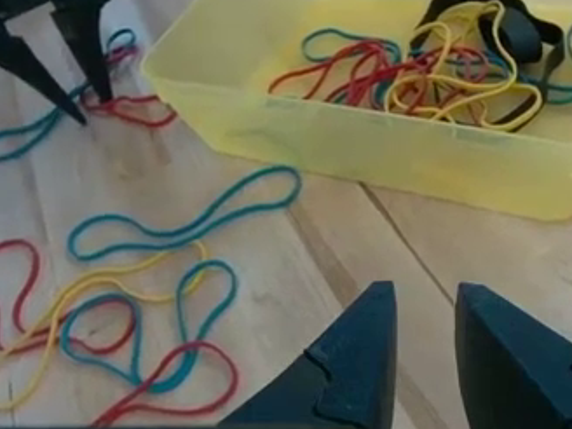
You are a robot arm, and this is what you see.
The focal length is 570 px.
| point x=60, y=358 range from camera | 12.4 inches. |
| Distance (point x=156, y=417, point x=60, y=358) | 2.8 inches. |
| point x=156, y=417 distance from lens | 10.9 inches. |
| point x=372, y=248/point x=269, y=154 farther from lens | Point x=269, y=154. |
| viewer distance to point x=166, y=367 | 11.4 inches. |
| point x=558, y=86 depth value | 12.0 inches. |
